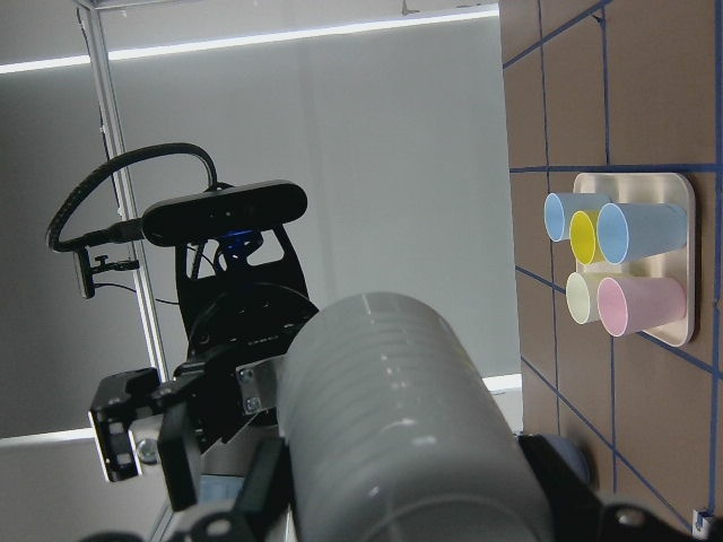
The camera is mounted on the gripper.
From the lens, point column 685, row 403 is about 683 mm away.
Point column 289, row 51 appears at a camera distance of 1976 mm.
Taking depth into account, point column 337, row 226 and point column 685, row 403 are 1569 mm apart.
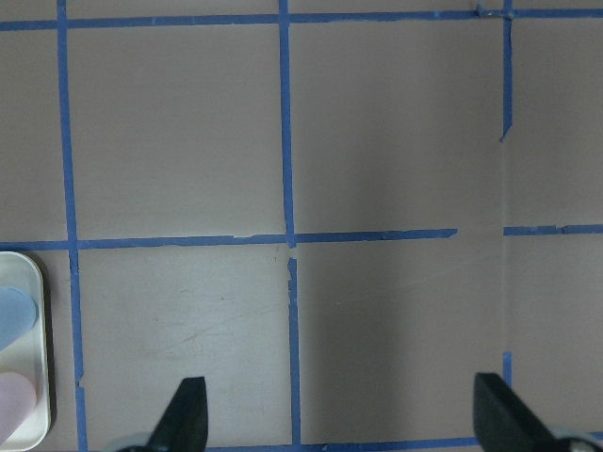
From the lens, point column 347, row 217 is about 486 mm away.
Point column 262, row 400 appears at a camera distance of 494 mm.
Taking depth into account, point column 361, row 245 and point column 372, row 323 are 89 mm apart.
